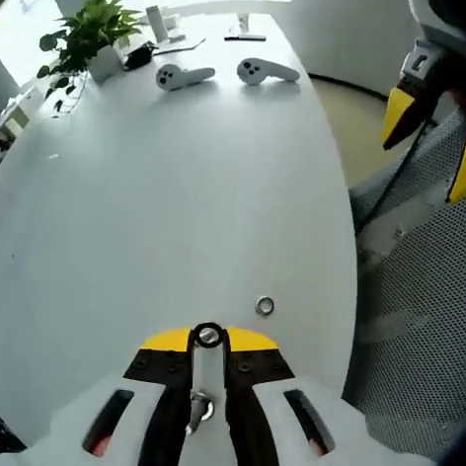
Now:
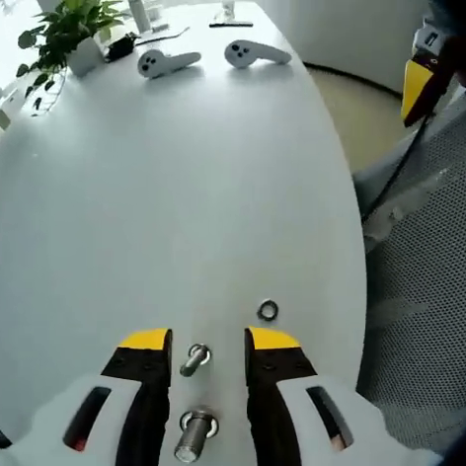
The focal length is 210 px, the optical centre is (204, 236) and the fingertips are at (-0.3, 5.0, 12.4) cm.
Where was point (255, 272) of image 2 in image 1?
[255, 271]
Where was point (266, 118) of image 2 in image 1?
[273, 134]
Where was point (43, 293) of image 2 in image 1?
[56, 288]
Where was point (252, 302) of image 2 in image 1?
[252, 298]
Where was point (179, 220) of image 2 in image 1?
[190, 224]
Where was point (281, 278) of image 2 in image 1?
[278, 278]
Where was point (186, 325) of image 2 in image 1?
[192, 320]
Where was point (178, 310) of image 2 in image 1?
[185, 307]
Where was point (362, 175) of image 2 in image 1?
[359, 190]
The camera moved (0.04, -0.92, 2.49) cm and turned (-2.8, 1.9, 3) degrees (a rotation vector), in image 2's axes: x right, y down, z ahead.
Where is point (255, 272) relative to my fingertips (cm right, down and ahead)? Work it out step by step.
Match in image 1: (255, 271)
Lens distortion: small
With the camera's turn undone = (255, 271) rotated by (2.8, -1.9, -3) degrees = (249, 258)
Shift in y = 258 − 272 = -14 px
Pixels from centre = 258 − 236 = 22 px
Depth = (focal length × move down − pixels from centre × move ahead) ÷ shift = (210 × (-0.92) − 22 × 2.49) ÷ (-14) = (-193.2 − 54.78) ÷ (-14) = -247.98 ÷ (-14) = 17.7 cm
Right of the camera ≈ 4.4 cm
Down from the camera ≈ 3.2 cm
From the fingertips = (right, down, depth) − fingertips = (4.4, 3.2, 17.7) − (-0.3, 5.0, 12.4) = (4.7, -1.8, 5.3) cm
Between the fingers? no
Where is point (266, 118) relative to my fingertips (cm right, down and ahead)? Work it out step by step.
Match in image 1: (273, 134)
Lens distortion: too large to triangulate
Depth ≈ 24.1 cm
Right of the camera ≈ 8.3 cm
Down from the camera ≈ -15.8 cm
From the fingertips = (right, down, depth) − fingertips = (8.3, -15.8, 24.1) − (-0.3, 5.0, 12.4) = (8.6, -20.8, 11.7) cm
Between the fingers? no
